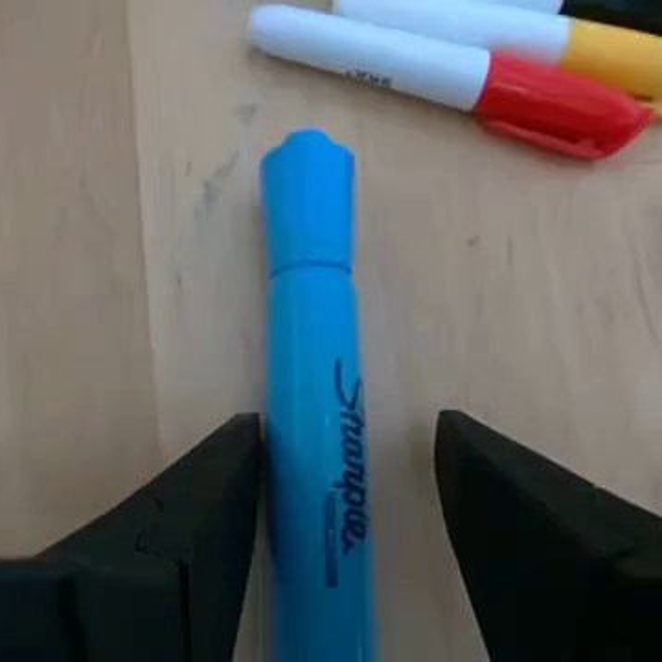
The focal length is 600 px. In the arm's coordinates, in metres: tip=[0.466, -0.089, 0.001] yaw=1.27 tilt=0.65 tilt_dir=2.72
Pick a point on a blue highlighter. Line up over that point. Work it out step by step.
Blue highlighter: pixel (315, 350)
Where the gripper would land: (343, 436)
Error right in the picture: about -0.007 m
Error up in the picture: about 0.010 m
Picture right, in the arm's axes = (cos(yaw), sin(yaw)) = (cos(1.27), sin(1.27)) = (0.296, 0.955)
Picture up, in the arm's axes = (-sin(yaw), cos(yaw)) = (-0.955, 0.296)
Move = error right * picture right + error up * picture up = -0.007 * (0.296, 0.955) + 0.010 * (-0.955, 0.296) = (-0.012, -0.004) m
Goal = tip + move = (0.466, -0.089) + (-0.012, -0.004) = (0.454, -0.093) m
Length of the move = sqrt((-0.012)^2 + (-0.004)^2) = 0.013 m
Lined up before moving (within 0.02 m)? 0.013 < 0.02, so yes
